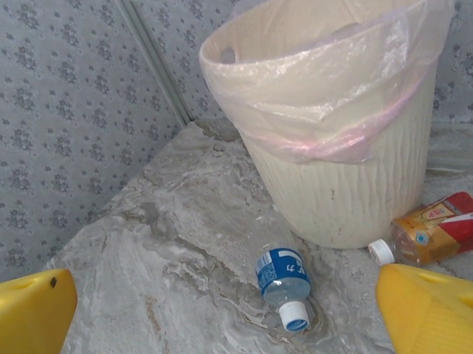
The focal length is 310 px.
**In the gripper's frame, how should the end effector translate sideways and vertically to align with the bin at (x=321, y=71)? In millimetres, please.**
80 right; 35 up

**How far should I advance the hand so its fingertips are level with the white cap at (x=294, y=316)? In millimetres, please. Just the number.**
169

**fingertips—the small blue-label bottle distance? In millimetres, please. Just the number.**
300

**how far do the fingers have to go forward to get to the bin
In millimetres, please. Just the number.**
188

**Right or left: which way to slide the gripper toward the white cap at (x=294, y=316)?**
right

